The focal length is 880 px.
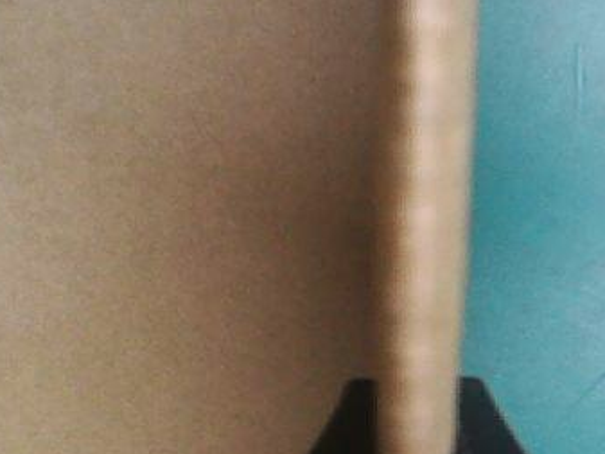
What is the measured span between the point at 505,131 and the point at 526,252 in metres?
0.03

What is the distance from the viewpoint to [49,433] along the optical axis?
0.645 feet

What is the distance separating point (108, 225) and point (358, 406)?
0.282 feet

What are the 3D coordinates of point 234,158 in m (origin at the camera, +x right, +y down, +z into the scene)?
(-0.013, -0.013, 0.170)

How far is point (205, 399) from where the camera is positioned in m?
0.19

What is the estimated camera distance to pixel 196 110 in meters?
0.17

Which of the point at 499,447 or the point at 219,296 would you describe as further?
the point at 219,296

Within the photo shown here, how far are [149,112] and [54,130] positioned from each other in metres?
0.02

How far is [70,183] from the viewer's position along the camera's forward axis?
0.584ft

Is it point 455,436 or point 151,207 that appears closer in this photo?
point 455,436

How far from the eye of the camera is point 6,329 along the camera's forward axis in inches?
7.50

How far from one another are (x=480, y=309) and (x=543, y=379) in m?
0.02

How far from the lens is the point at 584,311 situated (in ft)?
0.58

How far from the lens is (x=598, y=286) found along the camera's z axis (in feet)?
0.58

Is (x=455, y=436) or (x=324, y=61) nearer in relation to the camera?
(x=455, y=436)

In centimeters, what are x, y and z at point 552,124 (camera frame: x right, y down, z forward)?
(4.8, -2.0, 16.7)

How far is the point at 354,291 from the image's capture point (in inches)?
6.72

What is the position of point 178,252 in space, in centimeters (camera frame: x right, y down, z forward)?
(-2.4, 0.5, 17.8)

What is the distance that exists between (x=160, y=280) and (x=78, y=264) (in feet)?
0.06

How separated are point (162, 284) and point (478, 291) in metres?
0.06

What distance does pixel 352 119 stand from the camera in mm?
163
